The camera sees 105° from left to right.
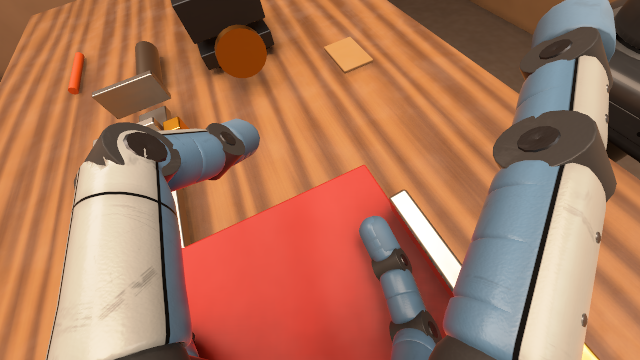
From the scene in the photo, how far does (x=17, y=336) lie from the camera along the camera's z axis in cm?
26.9

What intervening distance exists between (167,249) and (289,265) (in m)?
0.11

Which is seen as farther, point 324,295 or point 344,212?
point 344,212

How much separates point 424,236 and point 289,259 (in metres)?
0.08

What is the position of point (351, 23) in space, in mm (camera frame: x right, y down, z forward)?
(62, -310, 489)

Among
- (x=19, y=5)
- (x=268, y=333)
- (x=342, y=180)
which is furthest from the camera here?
(x=19, y=5)

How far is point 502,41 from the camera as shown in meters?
1.62

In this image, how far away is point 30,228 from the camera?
13.42 inches

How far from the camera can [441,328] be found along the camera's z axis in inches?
5.07

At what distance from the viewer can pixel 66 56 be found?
0.58 meters

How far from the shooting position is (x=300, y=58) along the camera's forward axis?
1.487ft

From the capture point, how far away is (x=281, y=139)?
36.0cm

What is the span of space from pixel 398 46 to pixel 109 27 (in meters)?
0.72

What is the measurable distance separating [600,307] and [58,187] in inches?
26.18

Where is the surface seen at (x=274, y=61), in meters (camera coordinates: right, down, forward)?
(-0.085, -0.221, 0.460)

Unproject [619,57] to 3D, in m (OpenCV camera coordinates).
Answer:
(0.389, -0.159, 0.320)

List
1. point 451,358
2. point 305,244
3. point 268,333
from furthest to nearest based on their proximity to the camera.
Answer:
point 305,244 > point 268,333 > point 451,358

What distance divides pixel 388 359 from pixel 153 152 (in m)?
0.14

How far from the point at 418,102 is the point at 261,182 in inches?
9.93

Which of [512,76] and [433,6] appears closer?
[512,76]

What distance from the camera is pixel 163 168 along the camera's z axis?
0.204ft

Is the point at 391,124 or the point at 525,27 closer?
the point at 391,124

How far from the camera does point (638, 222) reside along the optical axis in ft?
0.79
